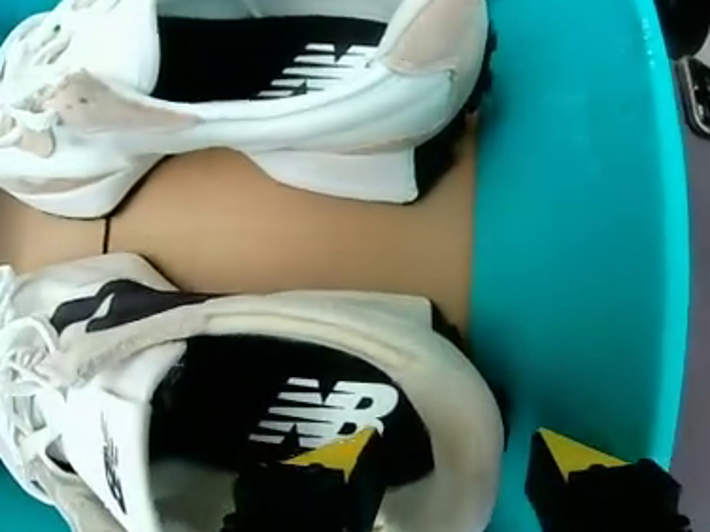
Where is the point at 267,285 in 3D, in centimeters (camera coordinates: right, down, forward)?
(-4.5, 0.9, 19.7)

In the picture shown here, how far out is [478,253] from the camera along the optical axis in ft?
0.62

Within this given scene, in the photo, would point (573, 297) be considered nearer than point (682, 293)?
No

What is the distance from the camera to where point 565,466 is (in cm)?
7.2

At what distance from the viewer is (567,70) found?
10.8 centimetres

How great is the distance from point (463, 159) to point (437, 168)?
1.6 centimetres

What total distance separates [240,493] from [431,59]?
12.0 cm

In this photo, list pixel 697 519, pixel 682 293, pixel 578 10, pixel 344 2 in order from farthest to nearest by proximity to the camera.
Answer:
pixel 697 519, pixel 344 2, pixel 578 10, pixel 682 293

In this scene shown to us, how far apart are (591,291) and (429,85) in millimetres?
77

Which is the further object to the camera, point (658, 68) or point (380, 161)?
point (380, 161)

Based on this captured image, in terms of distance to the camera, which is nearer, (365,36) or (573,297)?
(573,297)

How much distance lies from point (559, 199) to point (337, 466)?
10.3 centimetres

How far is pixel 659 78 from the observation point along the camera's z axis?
0.07 meters

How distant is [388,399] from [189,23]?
19.8cm

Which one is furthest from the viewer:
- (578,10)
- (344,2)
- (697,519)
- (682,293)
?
(697,519)

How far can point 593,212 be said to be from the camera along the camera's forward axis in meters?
0.10

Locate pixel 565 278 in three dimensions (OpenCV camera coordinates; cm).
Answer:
(6.4, 0.3, 10.9)

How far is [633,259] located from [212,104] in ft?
0.40

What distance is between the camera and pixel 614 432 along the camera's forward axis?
78 millimetres

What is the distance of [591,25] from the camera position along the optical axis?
3.61 inches

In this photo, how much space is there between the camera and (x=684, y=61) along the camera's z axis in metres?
0.21

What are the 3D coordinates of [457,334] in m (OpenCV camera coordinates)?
(0.052, 0.035, 0.195)

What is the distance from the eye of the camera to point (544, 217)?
124mm
